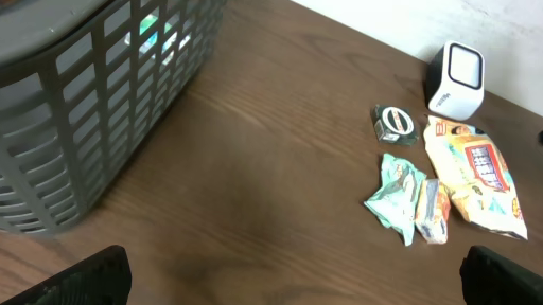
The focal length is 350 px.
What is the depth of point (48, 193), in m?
0.24
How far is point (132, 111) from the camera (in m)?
0.29
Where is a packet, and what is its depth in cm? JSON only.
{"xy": [392, 201], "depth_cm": 44.5}
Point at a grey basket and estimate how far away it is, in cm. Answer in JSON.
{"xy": [74, 67], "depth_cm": 17.8}
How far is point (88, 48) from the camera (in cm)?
19.7
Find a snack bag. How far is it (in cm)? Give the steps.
Position in the image: (463, 154)
Endpoints: (449, 121), (500, 233)
Apparent span = √((500 − 449)² + (233 − 121)²) = 123 px
True span ≈ 19.4 cm
Depth = focal length × true span ÷ apparent span = 350 × 19.4 ÷ 123 = 55.2 cm
